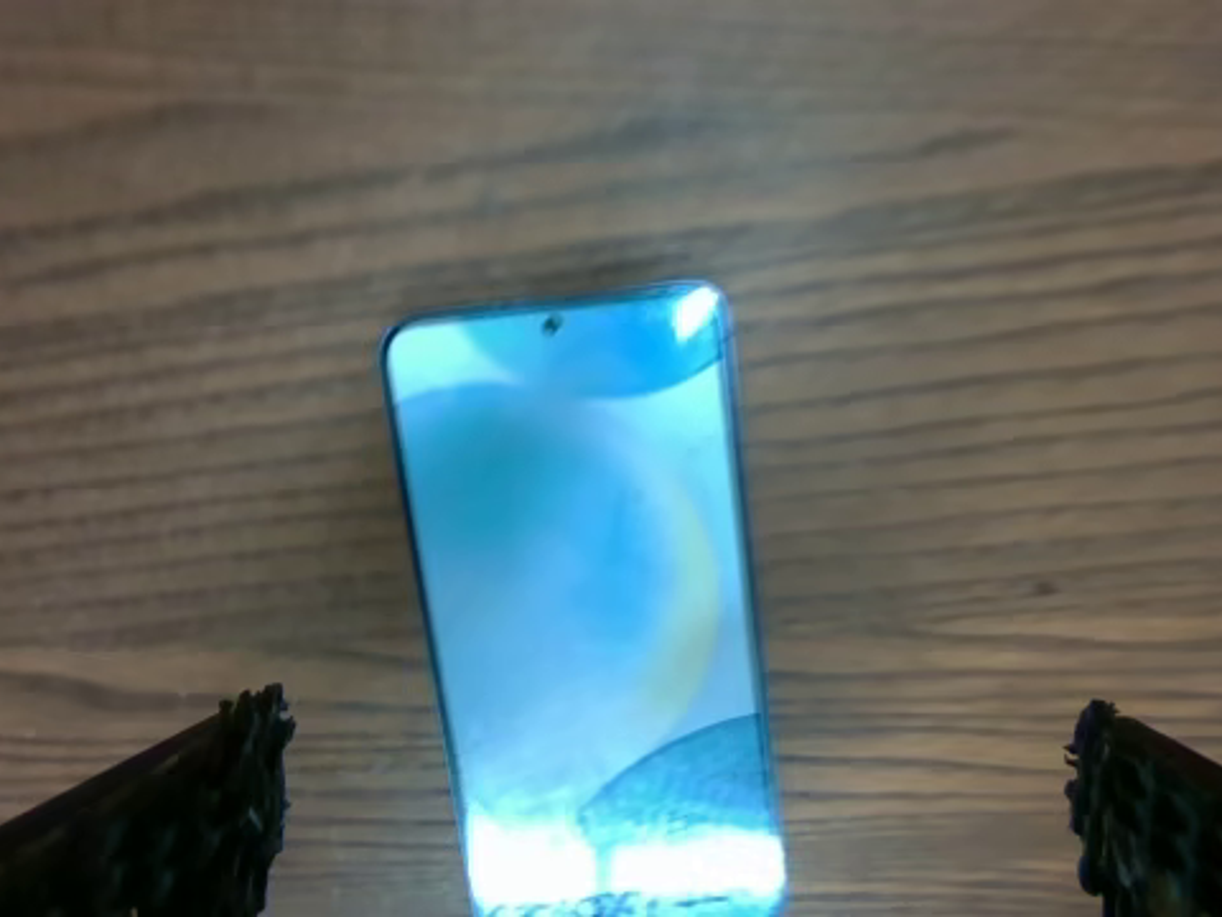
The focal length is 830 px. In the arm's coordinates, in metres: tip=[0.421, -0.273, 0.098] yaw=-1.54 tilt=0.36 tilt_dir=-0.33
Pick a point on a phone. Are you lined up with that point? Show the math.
Phone: at (586, 587)
Going straight down, the gripper lands at: (631, 559)
Gap right in the image ≈ -0.010 m
Gap up in the image ≈ -0.007 m
Image right, in the arm's axes = (cos(yaw), sin(yaw)) = (cos(-1.54), sin(-1.54)) = (0.031, -1.000)
Image up, in the arm's axes = (-sin(yaw), cos(yaw)) = (1.000, 0.031)
Move = gap right × image right + gap up × image up = -0.010 × (0.031, -1.000) + (-0.007) × (1.000, 0.031) = (-0.007, 0.010) m
Target = tip + move = (0.421, -0.273) + (-0.007, 0.010) = (0.414, -0.263) m
Distance to move = √((-0.007)² + 0.010²) = 0.012 m
Lined up (within 0.02 m)? 0.012 < 0.02, so yes
